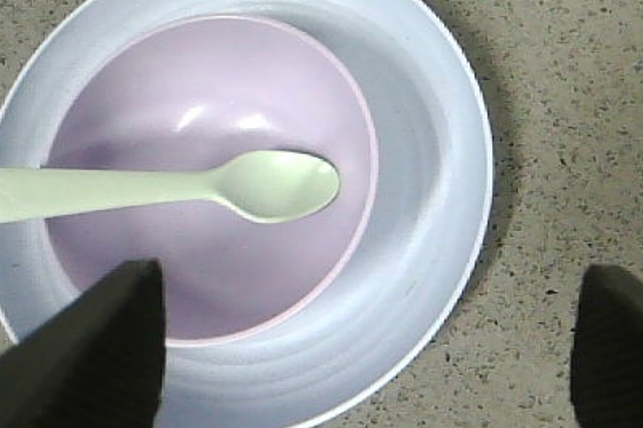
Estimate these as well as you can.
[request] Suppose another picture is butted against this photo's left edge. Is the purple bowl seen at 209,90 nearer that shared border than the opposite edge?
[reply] Yes.
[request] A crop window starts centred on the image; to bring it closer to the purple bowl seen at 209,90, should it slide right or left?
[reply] Left.
